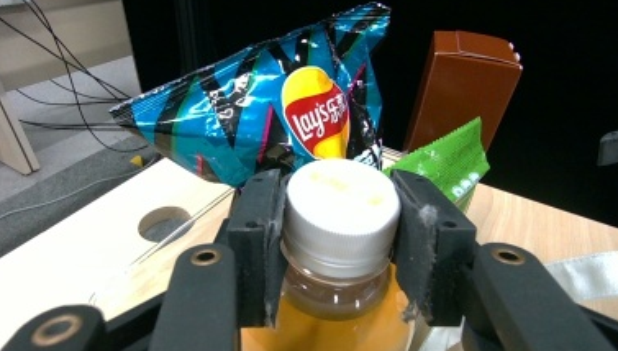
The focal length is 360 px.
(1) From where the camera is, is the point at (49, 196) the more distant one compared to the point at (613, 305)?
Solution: yes
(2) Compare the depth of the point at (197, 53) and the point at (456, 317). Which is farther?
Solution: the point at (197, 53)
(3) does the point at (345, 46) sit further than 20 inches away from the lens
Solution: no
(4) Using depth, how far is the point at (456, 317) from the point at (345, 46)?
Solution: 7.1 inches
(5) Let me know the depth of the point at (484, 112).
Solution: 8.6 inches
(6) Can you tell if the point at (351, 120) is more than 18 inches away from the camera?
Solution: no
